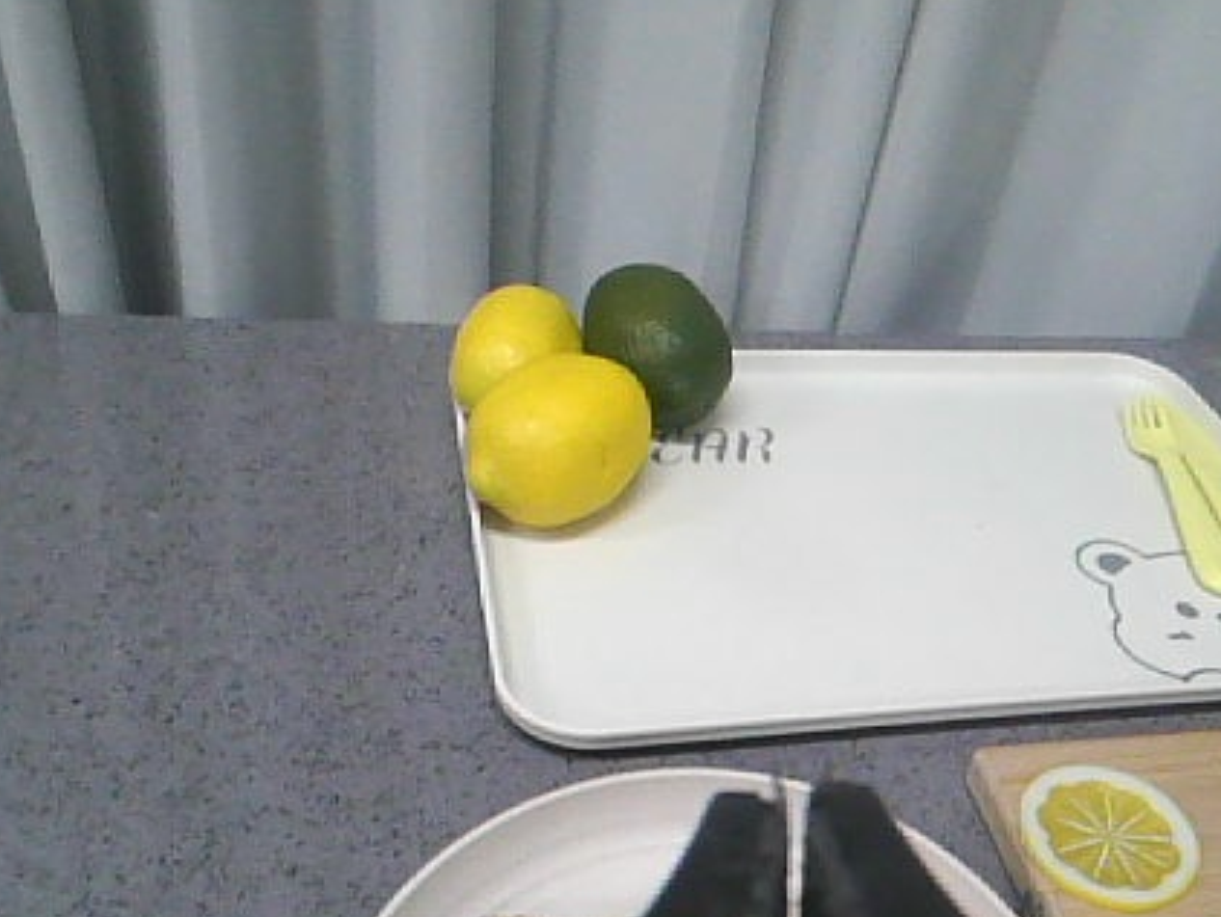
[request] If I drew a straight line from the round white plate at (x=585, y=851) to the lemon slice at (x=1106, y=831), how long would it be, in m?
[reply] From the round white plate at (x=585, y=851) to the lemon slice at (x=1106, y=831) it is 0.166 m.
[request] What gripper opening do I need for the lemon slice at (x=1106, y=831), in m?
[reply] The span of the lemon slice at (x=1106, y=831) from edge to edge is 0.058 m.
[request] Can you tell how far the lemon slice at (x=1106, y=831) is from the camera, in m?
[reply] Along the camera's viewing axis, the lemon slice at (x=1106, y=831) is 0.458 m out.
